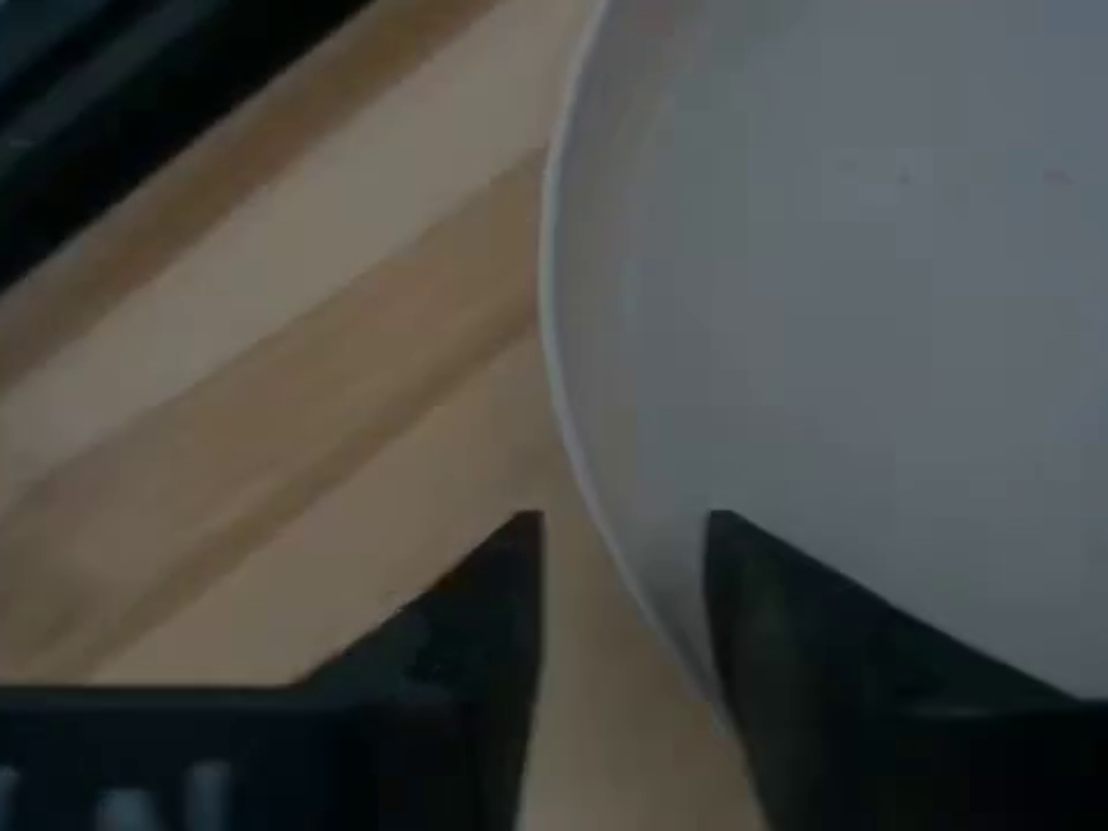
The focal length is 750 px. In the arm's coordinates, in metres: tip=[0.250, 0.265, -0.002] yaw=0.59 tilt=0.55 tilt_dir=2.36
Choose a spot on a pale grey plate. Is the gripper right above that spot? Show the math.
Pale grey plate: pixel (933, 301)
Going straight down, the gripper lands at: (638, 552)
Gap right in the picture ≈ 0.045 m
Gap up in the picture ≈ 0.037 m
Picture right, in the arm's axes = (cos(yaw), sin(yaw)) = (cos(0.59), sin(0.59)) = (0.831, 0.556)
Picture up, in the arm's axes = (-sin(yaw), cos(yaw)) = (-0.556, 0.831)
Move = gap right * picture right + gap up * picture up = 0.045 * (0.831, 0.556) + 0.037 * (-0.556, 0.831) = (0.017, 0.056) m
New position = tip + move = (0.250, 0.265) + (0.017, 0.056) = (0.267, 0.321) m
Distance to move = sqrt(0.017^2 + 0.056^2) = 0.059 m
Lined up (within 0.02 m)? 0.059 >= 0.02, so no
